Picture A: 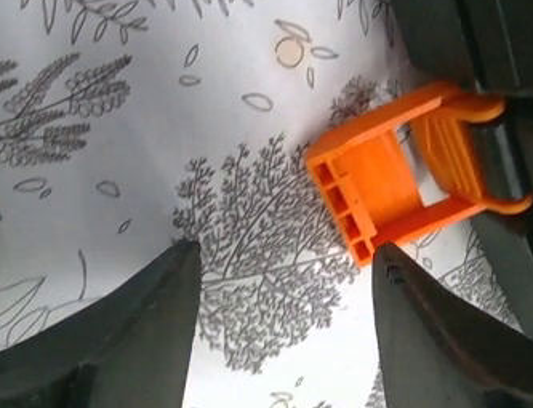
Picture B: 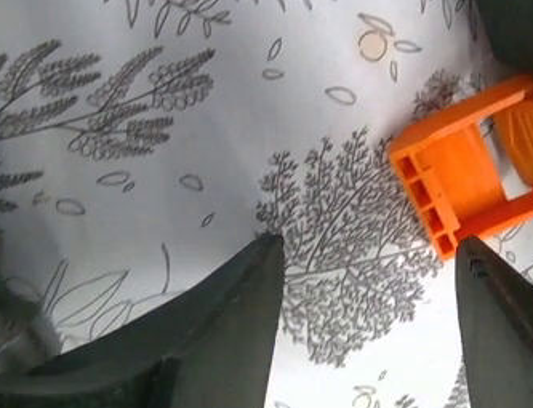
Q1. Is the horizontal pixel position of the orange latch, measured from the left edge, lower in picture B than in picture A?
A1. No

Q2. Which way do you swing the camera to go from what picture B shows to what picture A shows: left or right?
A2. Right

